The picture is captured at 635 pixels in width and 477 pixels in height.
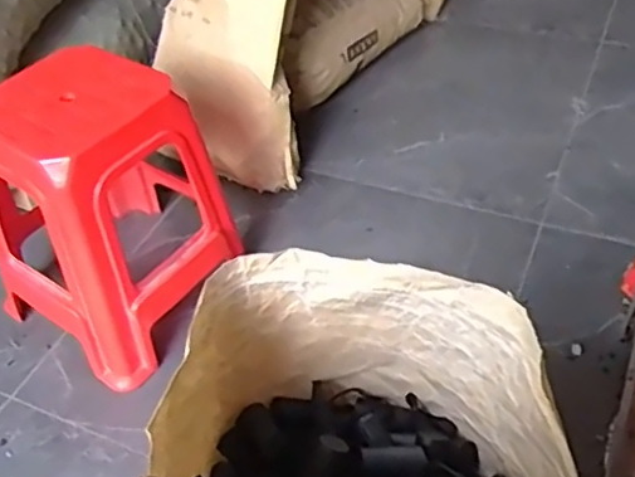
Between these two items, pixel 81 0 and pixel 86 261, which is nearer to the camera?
pixel 86 261

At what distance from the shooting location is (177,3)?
176.2cm

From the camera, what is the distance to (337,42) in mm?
1999

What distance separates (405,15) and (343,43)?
39.0 centimetres

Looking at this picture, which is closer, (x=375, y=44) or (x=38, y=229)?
(x=38, y=229)

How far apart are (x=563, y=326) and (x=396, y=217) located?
496 mm

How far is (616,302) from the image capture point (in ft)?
4.855

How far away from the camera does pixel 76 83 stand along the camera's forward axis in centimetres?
128.4

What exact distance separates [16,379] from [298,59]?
3.466ft

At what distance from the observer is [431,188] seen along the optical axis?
182.1 cm

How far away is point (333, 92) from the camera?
2183 millimetres

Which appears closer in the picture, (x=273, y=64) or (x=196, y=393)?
(x=196, y=393)

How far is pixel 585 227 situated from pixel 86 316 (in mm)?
1092

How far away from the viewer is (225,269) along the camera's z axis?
65.7 centimetres

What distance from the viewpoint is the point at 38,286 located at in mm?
1374

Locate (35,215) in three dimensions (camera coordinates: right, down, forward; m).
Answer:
(-0.618, -0.050, 1.562)

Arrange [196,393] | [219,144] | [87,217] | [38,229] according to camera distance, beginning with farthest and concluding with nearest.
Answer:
1. [219,144]
2. [38,229]
3. [87,217]
4. [196,393]

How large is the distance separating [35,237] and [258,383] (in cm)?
101.5

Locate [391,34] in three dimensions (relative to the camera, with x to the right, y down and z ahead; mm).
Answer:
(226, -624, 2229)

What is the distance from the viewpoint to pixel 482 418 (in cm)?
70.7

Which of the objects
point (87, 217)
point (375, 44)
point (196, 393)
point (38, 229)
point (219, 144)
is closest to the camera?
point (196, 393)

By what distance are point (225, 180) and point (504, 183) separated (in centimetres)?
69.6

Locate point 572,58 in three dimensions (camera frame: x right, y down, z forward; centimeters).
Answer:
(77.7, -54.8, 224.8)
